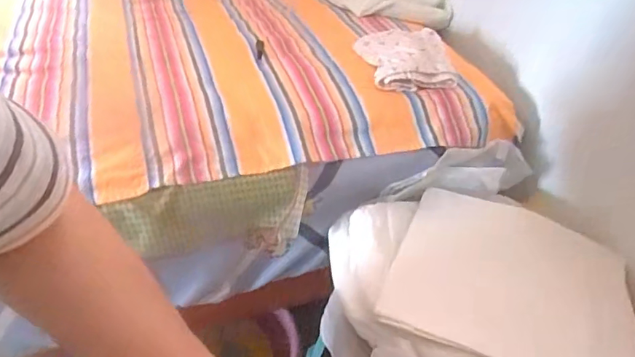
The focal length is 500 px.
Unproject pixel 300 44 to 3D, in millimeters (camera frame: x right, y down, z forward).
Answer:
(-27, -212, 788)

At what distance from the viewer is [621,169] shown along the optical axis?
116.0 cm

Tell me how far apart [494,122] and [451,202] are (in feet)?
0.52

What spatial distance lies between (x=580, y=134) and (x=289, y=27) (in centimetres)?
76.0

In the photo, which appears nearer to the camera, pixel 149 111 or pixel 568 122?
pixel 149 111

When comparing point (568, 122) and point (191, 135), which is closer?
point (191, 135)

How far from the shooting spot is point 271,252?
2.270ft

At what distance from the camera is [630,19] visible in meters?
0.92

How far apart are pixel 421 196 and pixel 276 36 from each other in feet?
1.15

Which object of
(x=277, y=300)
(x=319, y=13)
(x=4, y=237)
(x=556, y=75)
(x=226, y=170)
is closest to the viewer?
(x=4, y=237)

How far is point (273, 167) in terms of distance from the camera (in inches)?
24.50

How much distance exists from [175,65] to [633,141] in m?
1.01

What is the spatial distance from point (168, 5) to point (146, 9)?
48 mm

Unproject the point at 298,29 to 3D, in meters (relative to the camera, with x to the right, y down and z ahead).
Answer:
(-0.032, -0.250, 0.839)

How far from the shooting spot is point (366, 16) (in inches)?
35.14

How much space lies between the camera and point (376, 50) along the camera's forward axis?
0.75m

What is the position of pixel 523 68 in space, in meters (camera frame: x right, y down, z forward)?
(0.455, -0.242, 1.100)

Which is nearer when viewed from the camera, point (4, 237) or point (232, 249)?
point (4, 237)

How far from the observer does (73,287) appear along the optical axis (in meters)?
0.30

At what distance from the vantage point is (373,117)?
0.71 m

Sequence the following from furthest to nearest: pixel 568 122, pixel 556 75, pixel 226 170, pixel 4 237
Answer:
pixel 568 122 → pixel 556 75 → pixel 226 170 → pixel 4 237

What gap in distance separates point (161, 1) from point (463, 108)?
592 millimetres

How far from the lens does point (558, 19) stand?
0.96 metres
